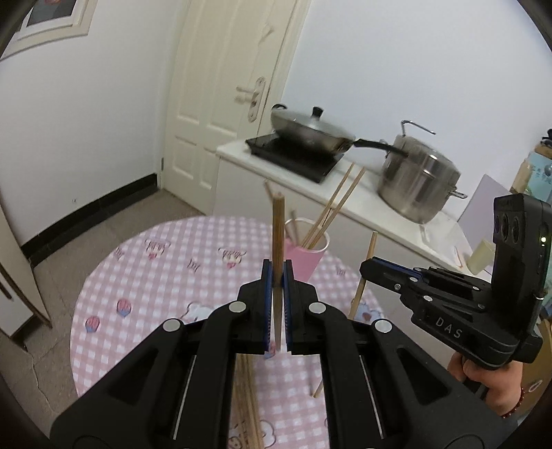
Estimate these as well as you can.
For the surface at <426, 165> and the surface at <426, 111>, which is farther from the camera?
I'd go with the surface at <426, 111>.
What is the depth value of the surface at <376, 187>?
The camera is 30.0 inches from the surface at <376, 187>.
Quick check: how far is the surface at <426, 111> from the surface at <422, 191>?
Roughly 17.8 inches in a straight line.
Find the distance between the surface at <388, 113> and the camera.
Estimated at 30.6 inches.
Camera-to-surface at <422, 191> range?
The depth is 21.7 inches.
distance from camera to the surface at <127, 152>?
Its depth is about 49.9 inches.
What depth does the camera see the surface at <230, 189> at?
26.8 inches, roughly.
